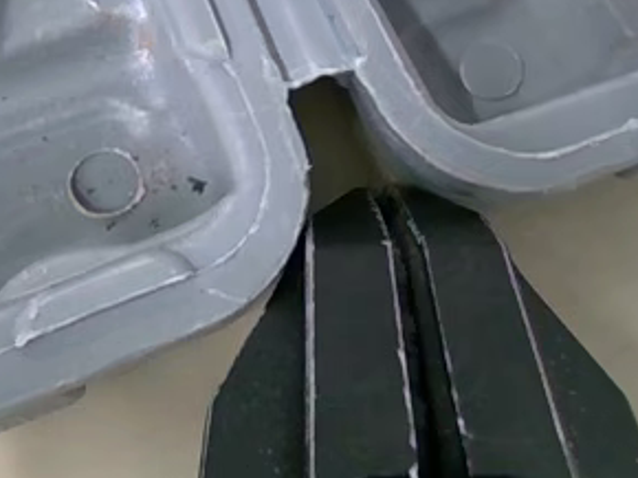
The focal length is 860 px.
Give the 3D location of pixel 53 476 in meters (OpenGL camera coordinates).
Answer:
(-0.027, -0.024, -0.091)

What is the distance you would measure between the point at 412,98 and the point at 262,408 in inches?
1.32

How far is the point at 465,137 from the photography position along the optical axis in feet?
0.276

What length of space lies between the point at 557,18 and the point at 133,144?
53 mm

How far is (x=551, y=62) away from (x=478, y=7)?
0.011m

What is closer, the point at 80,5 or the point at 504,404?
the point at 504,404

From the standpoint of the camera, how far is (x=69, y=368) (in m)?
0.073

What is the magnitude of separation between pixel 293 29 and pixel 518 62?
0.104 feet

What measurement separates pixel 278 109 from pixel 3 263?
0.116 ft

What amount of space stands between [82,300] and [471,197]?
0.039 meters

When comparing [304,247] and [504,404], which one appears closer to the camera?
[504,404]

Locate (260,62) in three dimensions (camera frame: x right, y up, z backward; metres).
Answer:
(-0.006, 0.017, -0.083)

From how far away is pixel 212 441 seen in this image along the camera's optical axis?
67 mm

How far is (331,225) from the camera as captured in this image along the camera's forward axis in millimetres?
88

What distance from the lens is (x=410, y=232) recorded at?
88 millimetres

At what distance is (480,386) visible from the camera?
67 mm

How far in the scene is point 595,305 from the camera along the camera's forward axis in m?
0.101

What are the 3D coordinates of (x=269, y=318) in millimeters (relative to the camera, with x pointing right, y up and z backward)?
(-5, -7, -79)

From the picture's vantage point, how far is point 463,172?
83 mm

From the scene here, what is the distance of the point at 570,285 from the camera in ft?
0.332
